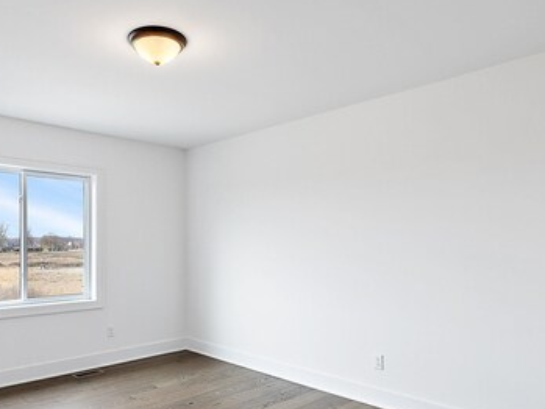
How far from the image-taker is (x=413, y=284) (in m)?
3.47

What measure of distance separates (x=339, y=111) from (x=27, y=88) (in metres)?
2.54

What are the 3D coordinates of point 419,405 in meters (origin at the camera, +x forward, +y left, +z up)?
(3.32, -1.09, -1.52)

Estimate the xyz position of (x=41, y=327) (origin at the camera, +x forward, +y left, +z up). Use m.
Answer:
(3.94, 2.23, -1.18)

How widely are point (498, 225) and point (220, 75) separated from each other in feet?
7.03

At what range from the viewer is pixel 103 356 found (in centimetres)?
435

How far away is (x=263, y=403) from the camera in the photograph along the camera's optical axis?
347 centimetres

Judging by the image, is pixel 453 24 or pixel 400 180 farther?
pixel 400 180

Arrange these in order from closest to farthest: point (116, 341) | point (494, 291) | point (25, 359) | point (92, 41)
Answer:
point (92, 41), point (494, 291), point (25, 359), point (116, 341)

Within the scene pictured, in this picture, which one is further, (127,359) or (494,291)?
(127,359)

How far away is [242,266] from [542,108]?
2.90 meters

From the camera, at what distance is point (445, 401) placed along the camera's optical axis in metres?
3.22

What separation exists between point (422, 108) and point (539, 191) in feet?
3.31

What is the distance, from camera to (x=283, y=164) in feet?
14.5

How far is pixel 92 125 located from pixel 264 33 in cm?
238

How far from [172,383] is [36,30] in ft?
9.90

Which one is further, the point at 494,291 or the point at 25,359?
the point at 25,359

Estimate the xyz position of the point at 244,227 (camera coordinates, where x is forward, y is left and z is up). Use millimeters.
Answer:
(4735, 321, -258)

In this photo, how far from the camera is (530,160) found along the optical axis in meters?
3.03

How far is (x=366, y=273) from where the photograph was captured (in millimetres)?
3732

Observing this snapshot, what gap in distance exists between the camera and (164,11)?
233cm

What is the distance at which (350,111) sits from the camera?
3969 millimetres

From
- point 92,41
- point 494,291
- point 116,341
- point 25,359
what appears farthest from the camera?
point 116,341
